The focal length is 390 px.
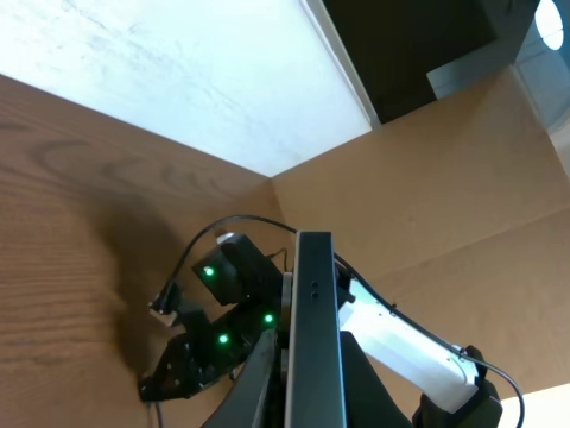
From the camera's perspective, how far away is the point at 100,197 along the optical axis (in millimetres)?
572

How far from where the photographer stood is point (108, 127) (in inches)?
25.58

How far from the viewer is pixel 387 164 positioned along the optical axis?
1.110m

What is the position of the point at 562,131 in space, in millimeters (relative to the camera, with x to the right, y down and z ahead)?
(1886, -563, 2447)

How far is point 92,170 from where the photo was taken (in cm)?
57.9

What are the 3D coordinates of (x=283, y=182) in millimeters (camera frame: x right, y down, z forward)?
(-3, -101, 1245)

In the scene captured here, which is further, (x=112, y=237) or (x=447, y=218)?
(x=447, y=218)

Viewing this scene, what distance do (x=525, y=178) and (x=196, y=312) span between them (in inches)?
35.15

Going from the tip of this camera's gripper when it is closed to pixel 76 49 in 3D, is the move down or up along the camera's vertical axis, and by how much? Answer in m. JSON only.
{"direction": "up", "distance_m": 0.240}

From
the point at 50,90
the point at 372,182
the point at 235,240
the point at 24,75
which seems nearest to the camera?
the point at 235,240

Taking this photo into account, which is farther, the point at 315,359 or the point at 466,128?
the point at 466,128

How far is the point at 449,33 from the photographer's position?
900 millimetres

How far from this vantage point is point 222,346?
0.446 metres

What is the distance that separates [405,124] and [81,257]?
905 millimetres

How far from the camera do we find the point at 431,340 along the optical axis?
0.427 meters

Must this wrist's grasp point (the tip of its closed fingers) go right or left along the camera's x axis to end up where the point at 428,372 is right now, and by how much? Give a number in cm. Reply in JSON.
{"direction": "right", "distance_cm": 15.1}

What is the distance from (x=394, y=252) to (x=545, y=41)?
2.688 m

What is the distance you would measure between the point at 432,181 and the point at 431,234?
15.0 cm

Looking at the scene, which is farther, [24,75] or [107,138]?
[107,138]

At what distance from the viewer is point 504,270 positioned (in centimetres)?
95.5

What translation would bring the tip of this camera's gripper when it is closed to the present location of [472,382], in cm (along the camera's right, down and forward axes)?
(20.0, 15.3, 31.5)

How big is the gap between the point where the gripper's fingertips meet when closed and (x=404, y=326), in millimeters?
361

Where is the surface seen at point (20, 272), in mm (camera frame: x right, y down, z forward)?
(-276, 62, 428)

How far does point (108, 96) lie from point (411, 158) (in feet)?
2.581

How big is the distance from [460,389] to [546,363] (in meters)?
0.685

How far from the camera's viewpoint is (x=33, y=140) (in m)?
0.508

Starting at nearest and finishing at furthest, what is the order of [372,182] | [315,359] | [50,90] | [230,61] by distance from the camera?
[315,359], [50,90], [230,61], [372,182]
